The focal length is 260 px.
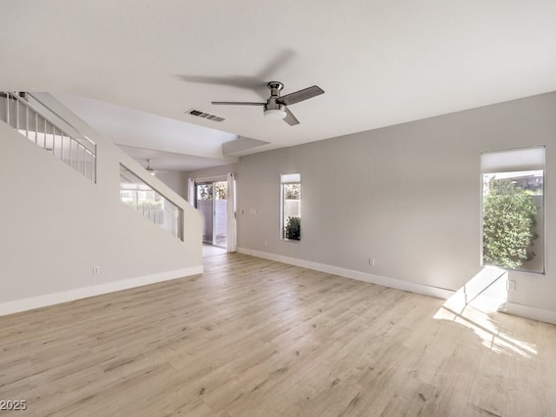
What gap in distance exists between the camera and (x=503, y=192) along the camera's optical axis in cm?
337

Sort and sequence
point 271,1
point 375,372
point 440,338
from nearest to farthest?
point 271,1 → point 375,372 → point 440,338

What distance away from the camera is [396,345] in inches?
101

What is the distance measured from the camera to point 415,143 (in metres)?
4.05

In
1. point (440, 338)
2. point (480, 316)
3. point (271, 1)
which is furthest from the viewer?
point (480, 316)

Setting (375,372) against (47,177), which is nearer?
(375,372)

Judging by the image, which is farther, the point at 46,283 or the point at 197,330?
the point at 46,283

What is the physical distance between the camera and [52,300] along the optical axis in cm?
362

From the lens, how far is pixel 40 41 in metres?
2.16

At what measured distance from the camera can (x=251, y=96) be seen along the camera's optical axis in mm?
3187

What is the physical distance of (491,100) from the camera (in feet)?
10.6

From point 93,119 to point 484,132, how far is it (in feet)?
20.9

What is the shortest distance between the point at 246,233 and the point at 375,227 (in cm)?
375

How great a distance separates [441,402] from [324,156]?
169 inches

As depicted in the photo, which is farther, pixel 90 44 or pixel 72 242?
pixel 72 242

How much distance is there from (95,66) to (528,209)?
16.9 ft

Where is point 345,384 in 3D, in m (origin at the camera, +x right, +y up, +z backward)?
(0.53, -1.37, -2.01)

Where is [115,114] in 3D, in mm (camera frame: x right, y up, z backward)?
(-3105, 1806, -5027)

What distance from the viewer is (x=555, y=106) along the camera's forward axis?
2.95m

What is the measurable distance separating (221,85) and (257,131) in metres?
1.84

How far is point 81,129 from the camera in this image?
3908 mm

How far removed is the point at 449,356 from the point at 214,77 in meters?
3.58

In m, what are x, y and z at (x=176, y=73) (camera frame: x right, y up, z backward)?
(-1.03, 1.38, -2.68)
